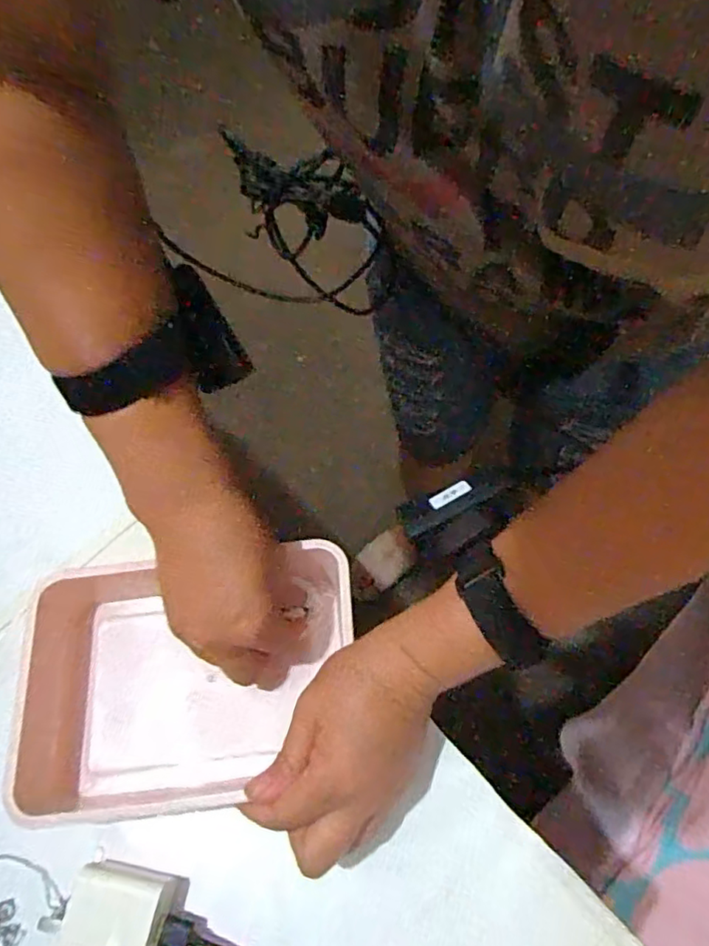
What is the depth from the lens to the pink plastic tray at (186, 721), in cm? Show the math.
Opposite edges: (27, 640), (352, 640)
Real span parallel to the image plane ≈ 21.1 cm
Span in pixels = 352 - 27 = 325 px
Focal length ≈ 590 px
Distance = focal length × real span / span in pixels = 590 × 21.1 / 325 = 38.3 cm
